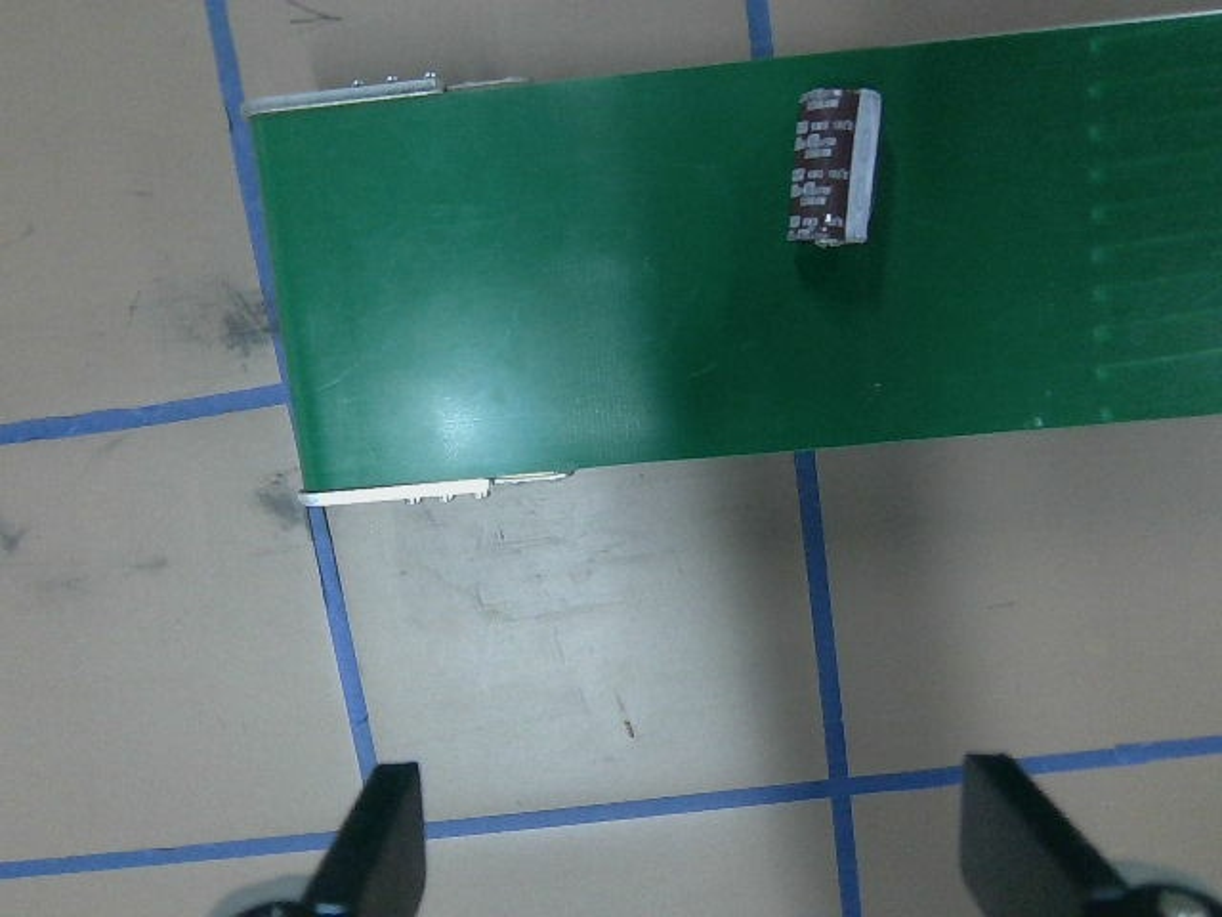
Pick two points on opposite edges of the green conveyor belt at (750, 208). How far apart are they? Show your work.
True span ≈ 14.8 cm
Opposite edges: (736, 66), (774, 450)
Span in the image = √((774 − 736)² + (450 − 66)²) = 386 px
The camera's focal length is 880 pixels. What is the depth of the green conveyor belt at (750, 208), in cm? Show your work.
Distance = focal length × true span / span in the image = 880 × 14.8 / 386 = 33.7 cm
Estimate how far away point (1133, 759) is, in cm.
44.4
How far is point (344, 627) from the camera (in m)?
0.450
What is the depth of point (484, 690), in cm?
45.3
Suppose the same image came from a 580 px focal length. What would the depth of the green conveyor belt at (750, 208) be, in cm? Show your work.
Distance = focal length × true span / span in the image = 580 × 14.8 / 386 = 22.2 cm
